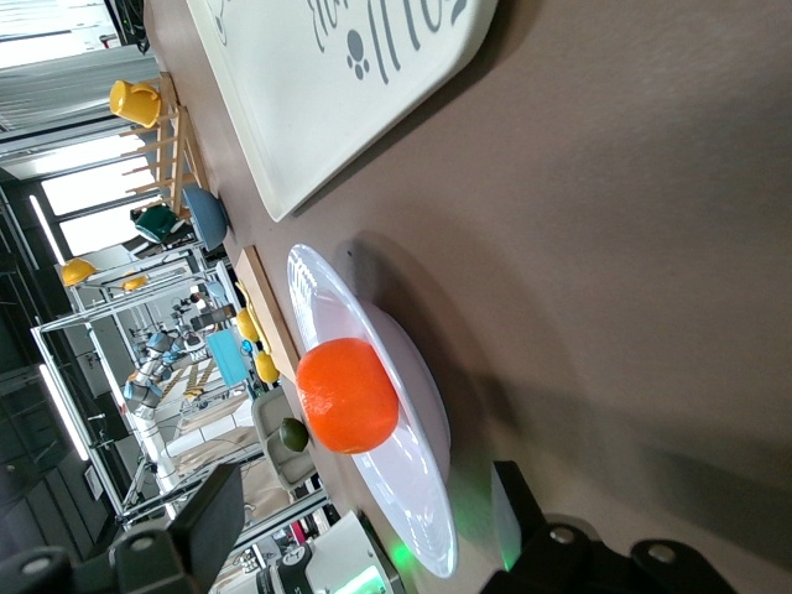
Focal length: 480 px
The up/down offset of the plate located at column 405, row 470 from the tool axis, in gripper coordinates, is 0.081 m down.
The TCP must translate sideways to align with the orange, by 0.020 m to the left.
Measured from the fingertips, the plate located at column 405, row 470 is 0.185 m away.
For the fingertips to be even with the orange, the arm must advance 0.113 m.
